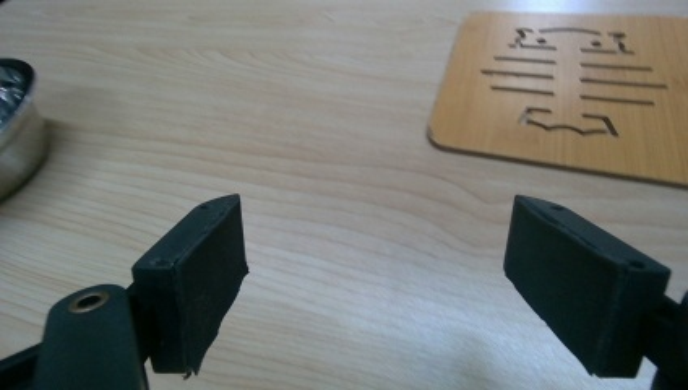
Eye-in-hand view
- bowl visible: True
- coaster pixel: column 568, row 90
- the spot at column 111, row 173 camera range: 23 centimeters
